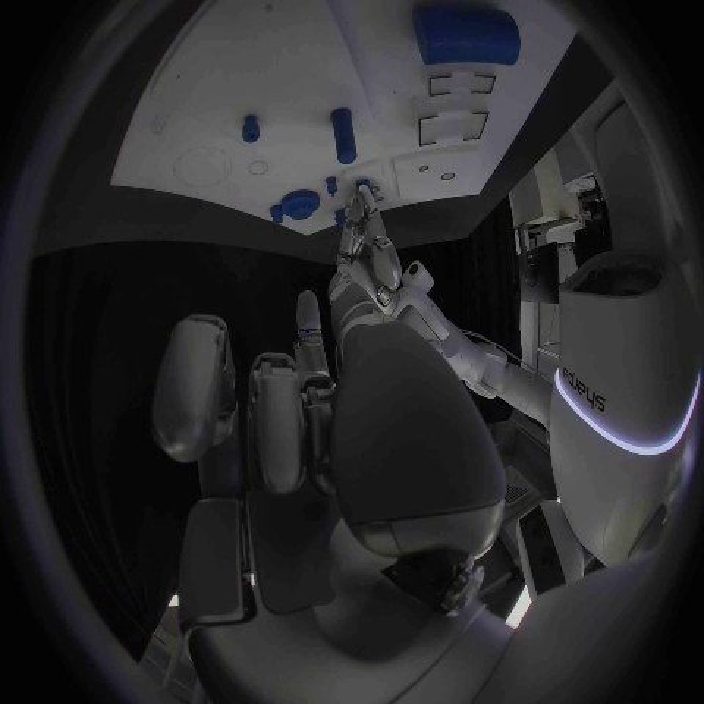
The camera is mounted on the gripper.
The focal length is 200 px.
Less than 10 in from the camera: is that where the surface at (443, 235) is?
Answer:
nope
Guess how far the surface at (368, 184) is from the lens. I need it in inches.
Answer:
approximately 10.0 in
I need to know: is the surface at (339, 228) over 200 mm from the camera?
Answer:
yep
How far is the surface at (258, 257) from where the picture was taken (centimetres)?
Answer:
approximately 46.6 cm
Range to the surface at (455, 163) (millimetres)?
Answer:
approximately 199 mm
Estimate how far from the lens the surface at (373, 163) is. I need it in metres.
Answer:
approximately 0.211 m
